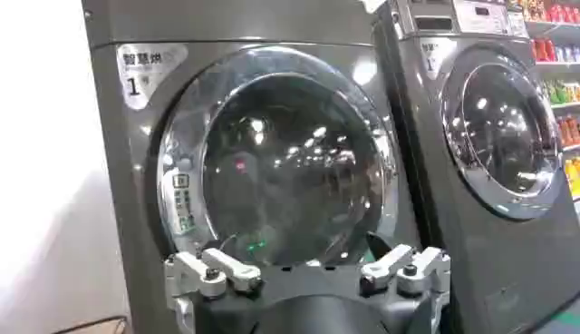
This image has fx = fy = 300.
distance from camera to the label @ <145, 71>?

53.0 centimetres

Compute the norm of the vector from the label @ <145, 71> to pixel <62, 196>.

88.0 centimetres

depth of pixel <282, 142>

65.4 centimetres

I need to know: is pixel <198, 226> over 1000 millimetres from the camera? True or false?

false

